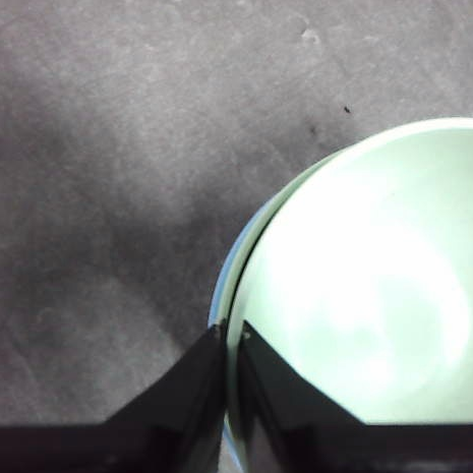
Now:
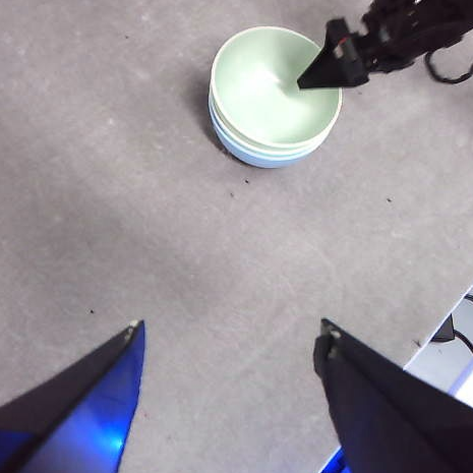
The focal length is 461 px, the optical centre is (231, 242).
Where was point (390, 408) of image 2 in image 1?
on the gripper
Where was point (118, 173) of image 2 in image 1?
[78, 32]
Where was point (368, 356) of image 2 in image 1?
on the gripper
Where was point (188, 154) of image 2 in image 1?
[236, 26]
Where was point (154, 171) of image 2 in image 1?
[158, 45]
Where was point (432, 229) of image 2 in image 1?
out of view
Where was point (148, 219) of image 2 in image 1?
[127, 147]
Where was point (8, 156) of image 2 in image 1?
out of view
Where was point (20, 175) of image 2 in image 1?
out of view
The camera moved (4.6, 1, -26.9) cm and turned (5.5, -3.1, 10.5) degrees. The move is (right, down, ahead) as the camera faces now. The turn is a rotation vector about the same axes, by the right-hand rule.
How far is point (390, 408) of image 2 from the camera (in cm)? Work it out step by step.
In image 1: it moves with the camera, so can't triangulate
Depth: about 8.6 cm
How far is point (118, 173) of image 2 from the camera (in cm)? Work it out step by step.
In image 1: (78, 32)
Lens distortion: small
Without the rotation = (78, 32) rotated by (-5.5, 3.1, -10.5) degrees = (80, 113)
Disparity in y = 113 - 173 = -60 px
Pixels from centre = 113 - 242 = -129 px
Depth = (focal length * move down - pixels from centre * move ahead) / disparity = (461 * 1 - (-129) * (-26.9)) / (-60) = (461 - 3470.1) / (-60) = -3009.1 / (-60) = 50.2 cm
